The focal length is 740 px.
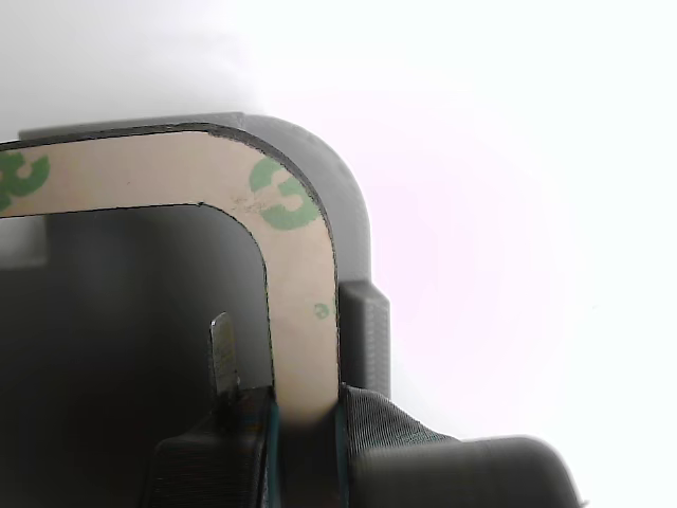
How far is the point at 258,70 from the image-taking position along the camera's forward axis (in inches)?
9.07

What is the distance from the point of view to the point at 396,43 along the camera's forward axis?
0.24m

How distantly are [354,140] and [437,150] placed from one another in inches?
1.13

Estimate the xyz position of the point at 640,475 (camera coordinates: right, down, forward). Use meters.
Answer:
(0.128, 0.091, 0.286)

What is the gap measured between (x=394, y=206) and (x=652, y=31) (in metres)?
0.13

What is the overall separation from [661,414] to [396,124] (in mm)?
168

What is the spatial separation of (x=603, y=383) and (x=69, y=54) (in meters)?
0.23

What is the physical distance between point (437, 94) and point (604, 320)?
0.11 meters

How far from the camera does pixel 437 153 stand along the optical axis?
24.5cm

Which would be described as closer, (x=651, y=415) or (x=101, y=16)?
(x=101, y=16)

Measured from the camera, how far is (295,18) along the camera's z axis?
0.751ft

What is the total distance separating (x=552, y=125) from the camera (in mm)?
250

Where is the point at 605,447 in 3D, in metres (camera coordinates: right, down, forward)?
(0.106, 0.074, 0.279)

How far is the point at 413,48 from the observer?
237 mm

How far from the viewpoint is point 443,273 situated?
253 mm

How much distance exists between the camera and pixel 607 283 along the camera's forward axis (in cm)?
26.5

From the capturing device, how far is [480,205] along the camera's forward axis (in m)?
0.25

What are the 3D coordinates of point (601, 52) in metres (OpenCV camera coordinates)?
(0.095, -0.083, 0.248)

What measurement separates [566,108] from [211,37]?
0.13 m
